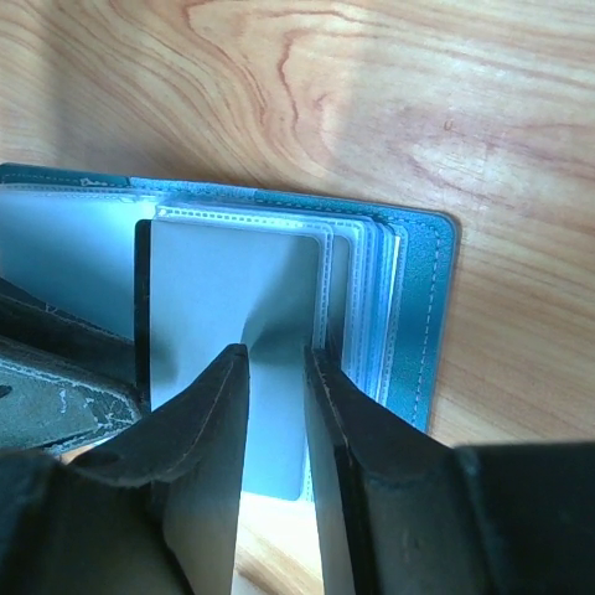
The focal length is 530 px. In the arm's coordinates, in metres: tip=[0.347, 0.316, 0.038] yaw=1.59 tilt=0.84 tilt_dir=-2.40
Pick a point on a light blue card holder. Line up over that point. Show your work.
Light blue card holder: at (428, 229)
Spot straight below the gripper: (272, 352)
Offset right in the picture: about 0.038 m
Offset up in the picture: about 0.037 m
Picture right, in the arm's axes = (cos(yaw), sin(yaw)) = (cos(1.59), sin(1.59)) = (-0.019, 1.000)
Picture up, in the arm's axes = (-sin(yaw), cos(yaw)) = (-1.000, -0.019)
Move = offset right * picture right + offset up * picture up = 0.038 * (-0.019, 1.000) + 0.037 * (-1.000, -0.019) = (-0.038, 0.037) m
Target = tip + move = (0.347, 0.316) + (-0.038, 0.037) = (0.309, 0.353) m
Length of the move = sqrt((-0.038)^2 + 0.037^2) = 0.053 m
Lined up before the move (within 0.02 m)? 0.053 >= 0.02, so no
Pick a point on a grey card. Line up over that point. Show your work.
Grey card: at (234, 278)
Spot straight below the gripper: (272, 352)
Offset right in the picture: about -0.010 m
Offset up in the picture: about 0.022 m
Picture right, in the arm's axes = (cos(yaw), sin(yaw)) = (cos(1.59), sin(1.59)) = (-0.019, 1.000)
Picture up, in the arm's axes = (-sin(yaw), cos(yaw)) = (-1.000, -0.019)
Move = offset right * picture right + offset up * picture up = -0.010 * (-0.019, 1.000) + 0.022 * (-1.000, -0.019) = (-0.022, -0.010) m
Target = tip + move = (0.347, 0.316) + (-0.022, -0.010) = (0.325, 0.306) m
Length of the move = sqrt((-0.022)^2 + (-0.010)^2) = 0.024 m
Lined up before the move (within 0.02 m)? 0.024 >= 0.02, so no
